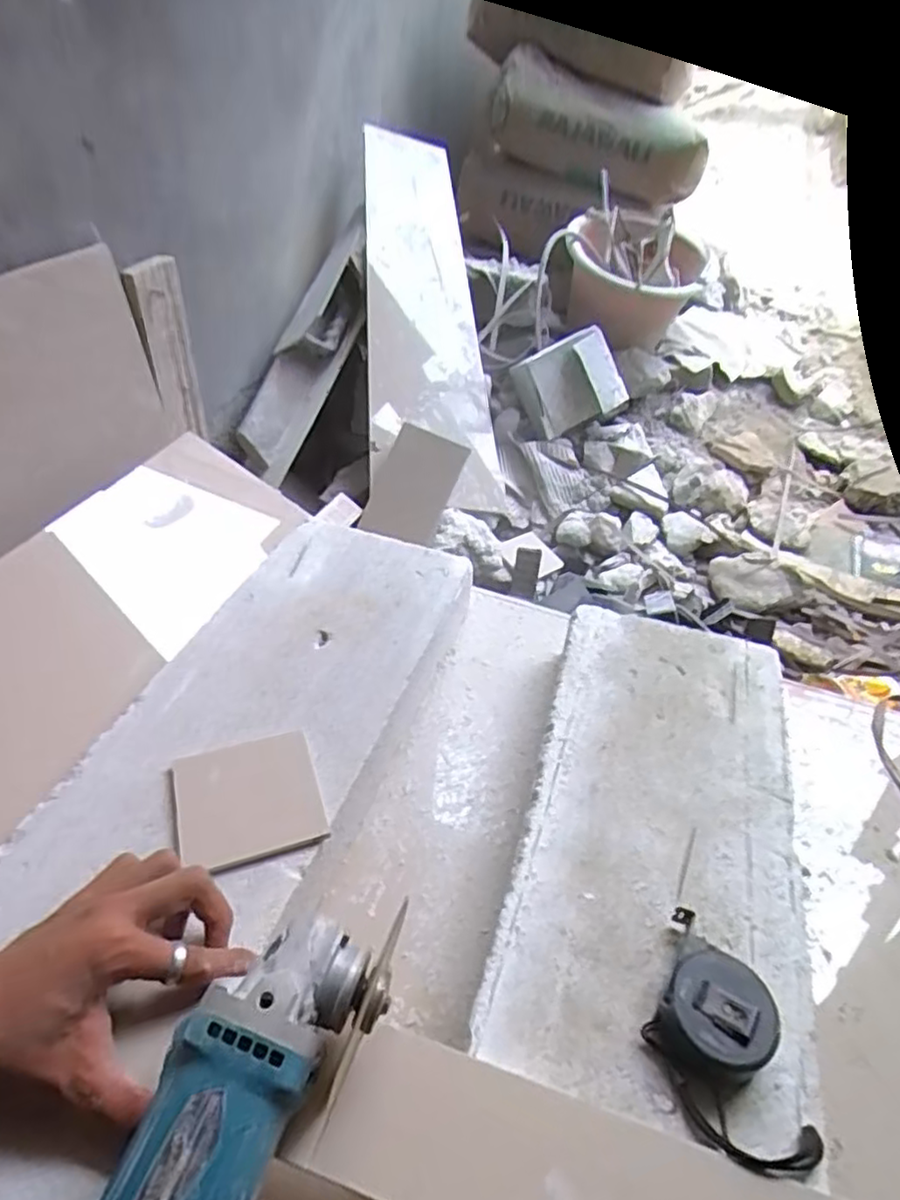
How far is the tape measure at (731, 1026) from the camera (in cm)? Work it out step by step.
Opposite edges: (673, 913), (812, 1173)
Actual span ≈ 17.0 cm
Span in the image = √((812 - 673)² + (1173 - 913)²) = 295 px
Focal length ≈ 690 px
Depth = focal length × actual span / span in the image = 690 × 17.0 / 295 = 39.8 cm
